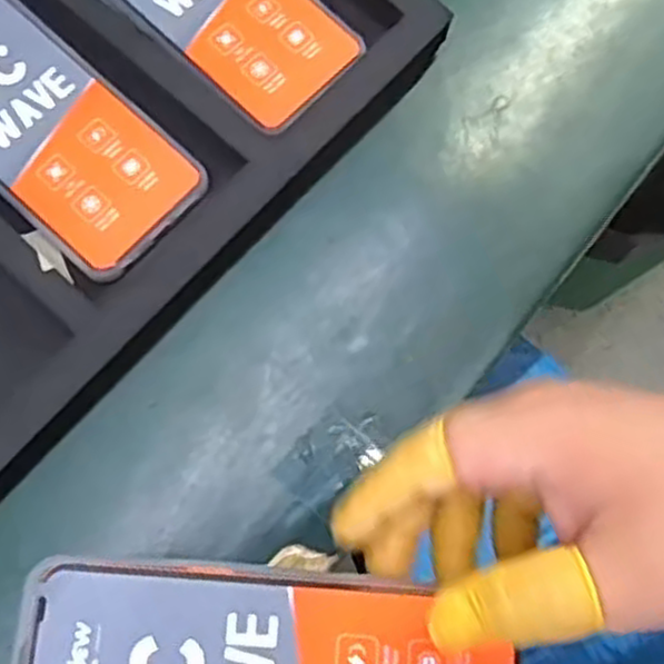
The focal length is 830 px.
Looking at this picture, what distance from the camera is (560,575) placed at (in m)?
0.25

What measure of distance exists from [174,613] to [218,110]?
247 millimetres

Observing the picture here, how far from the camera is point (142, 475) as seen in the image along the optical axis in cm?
38.2

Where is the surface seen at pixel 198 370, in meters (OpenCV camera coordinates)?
(-0.065, 0.019, 0.400)

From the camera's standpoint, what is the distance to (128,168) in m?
0.40

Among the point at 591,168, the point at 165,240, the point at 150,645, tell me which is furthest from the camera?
the point at 591,168

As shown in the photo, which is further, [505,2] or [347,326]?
[505,2]

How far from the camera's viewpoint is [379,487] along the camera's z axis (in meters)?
0.29

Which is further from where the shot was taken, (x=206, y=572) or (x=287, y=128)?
(x=287, y=128)

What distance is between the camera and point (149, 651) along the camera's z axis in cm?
27.3

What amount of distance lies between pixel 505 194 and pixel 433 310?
0.259 ft

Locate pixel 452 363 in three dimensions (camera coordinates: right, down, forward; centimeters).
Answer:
(5.9, 1.5, 41.3)

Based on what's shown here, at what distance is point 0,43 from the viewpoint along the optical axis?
414 mm

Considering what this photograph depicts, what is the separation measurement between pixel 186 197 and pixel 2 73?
0.12 m

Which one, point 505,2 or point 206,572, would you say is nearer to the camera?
point 206,572

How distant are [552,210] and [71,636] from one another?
313 millimetres

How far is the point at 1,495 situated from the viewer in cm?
36.7

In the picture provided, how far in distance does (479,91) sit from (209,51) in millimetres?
151

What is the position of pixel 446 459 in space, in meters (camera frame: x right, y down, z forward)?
(0.038, 0.042, 0.278)

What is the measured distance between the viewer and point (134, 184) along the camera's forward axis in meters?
0.40

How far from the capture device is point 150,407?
391 millimetres

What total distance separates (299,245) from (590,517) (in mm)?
218

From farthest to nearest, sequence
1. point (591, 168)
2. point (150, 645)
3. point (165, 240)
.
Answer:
point (591, 168) > point (165, 240) > point (150, 645)
